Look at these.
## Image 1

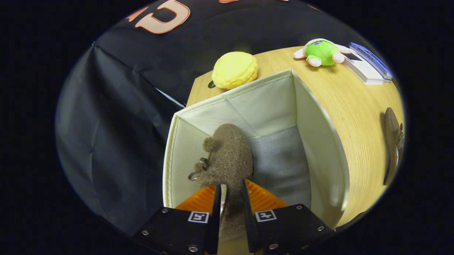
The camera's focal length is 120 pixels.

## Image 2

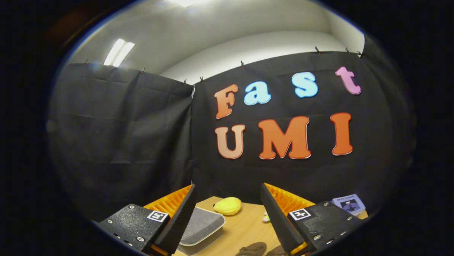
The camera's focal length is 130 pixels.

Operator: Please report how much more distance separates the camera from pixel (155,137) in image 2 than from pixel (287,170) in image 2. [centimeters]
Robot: 25.9
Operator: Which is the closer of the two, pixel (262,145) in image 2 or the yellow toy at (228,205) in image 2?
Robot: yellow toy at (228,205) in image 2
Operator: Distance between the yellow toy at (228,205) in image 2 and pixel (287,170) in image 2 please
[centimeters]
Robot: 46.9
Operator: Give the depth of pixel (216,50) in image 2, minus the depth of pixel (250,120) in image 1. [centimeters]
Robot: 190.8
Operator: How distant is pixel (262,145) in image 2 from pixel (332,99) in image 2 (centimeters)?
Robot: 65.8
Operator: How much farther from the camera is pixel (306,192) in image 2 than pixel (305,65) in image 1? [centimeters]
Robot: 30.8
